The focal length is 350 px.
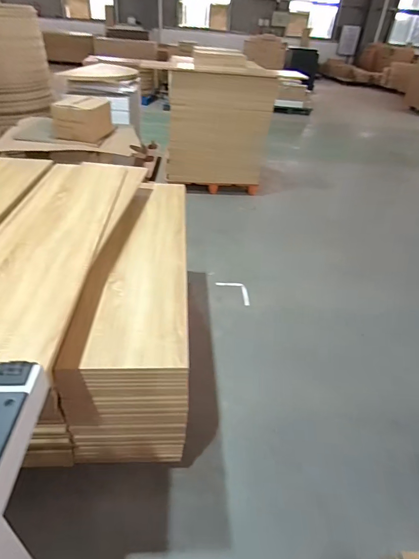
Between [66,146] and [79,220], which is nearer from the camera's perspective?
[79,220]

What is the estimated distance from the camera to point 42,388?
1.937 ft

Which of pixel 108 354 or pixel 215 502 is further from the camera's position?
pixel 215 502

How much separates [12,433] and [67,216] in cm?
101.3

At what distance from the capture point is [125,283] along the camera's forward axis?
1253 mm

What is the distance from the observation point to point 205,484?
1.225m

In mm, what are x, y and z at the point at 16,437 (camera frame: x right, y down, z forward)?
(-279, 228, 505)

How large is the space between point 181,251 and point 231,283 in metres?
0.819

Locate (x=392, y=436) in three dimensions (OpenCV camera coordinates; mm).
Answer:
(814, 697, 1556)

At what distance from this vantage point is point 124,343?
103.7 cm

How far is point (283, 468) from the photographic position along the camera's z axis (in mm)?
1287

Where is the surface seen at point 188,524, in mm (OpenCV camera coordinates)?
(-70, 814, 1160)

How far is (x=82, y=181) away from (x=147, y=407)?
111.1cm

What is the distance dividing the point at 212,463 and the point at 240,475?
13.6cm

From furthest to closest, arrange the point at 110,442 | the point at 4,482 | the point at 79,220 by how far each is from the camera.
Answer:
the point at 79,220 > the point at 110,442 > the point at 4,482

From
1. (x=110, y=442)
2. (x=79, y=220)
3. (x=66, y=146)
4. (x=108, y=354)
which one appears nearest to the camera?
(x=108, y=354)

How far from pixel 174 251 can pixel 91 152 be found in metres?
1.455

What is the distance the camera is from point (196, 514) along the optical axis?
117.5 cm

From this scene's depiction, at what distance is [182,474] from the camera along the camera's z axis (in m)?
1.244

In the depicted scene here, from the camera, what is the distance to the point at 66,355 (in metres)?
0.977

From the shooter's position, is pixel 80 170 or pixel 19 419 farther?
pixel 80 170

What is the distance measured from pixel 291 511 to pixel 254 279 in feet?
4.263

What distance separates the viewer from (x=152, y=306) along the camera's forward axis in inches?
45.85
